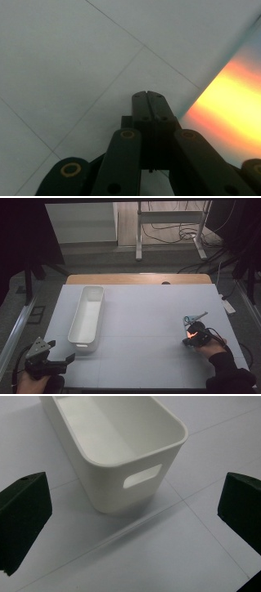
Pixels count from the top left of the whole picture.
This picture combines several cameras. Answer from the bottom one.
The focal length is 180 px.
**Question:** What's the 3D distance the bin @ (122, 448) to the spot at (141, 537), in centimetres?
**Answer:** ~13.7 cm

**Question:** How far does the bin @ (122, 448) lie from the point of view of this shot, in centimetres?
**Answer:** ~26.6 cm

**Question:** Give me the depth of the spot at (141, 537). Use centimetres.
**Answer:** ~19.8 cm

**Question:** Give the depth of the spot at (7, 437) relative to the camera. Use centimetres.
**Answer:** ~25.5 cm

